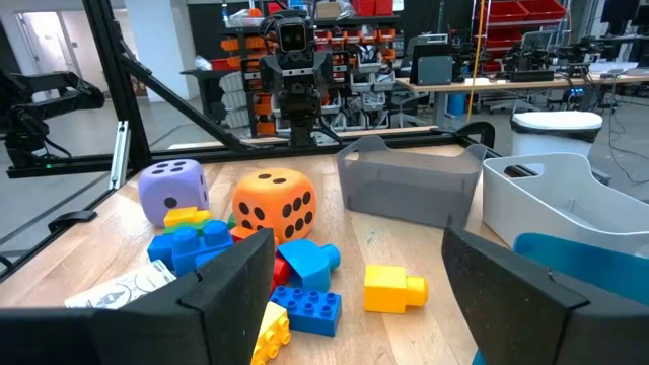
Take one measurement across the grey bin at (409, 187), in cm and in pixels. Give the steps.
Actual size ≈ 18.2 cm
Opposite edges: (339, 175), (474, 187)
Size in pixels = √((474 − 339)² + (187 − 175)²) = 136 px
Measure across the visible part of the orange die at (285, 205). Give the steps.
Actual size ≈ 10.4 cm
Opposite edges: (233, 205), (315, 205)
Size in pixels = 315 − 233 = 82 px
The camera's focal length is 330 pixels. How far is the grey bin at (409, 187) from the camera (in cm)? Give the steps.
Distance = focal length × actual size / size in pixels = 330 × 18.2 / 136 = 44.2 cm
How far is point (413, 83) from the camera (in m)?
2.327
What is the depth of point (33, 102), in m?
0.668
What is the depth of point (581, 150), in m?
1.882
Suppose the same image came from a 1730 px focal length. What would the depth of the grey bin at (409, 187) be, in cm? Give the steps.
Distance = focal length × actual size / size in pixels = 1730 × 18.2 / 136 = 231.5 cm
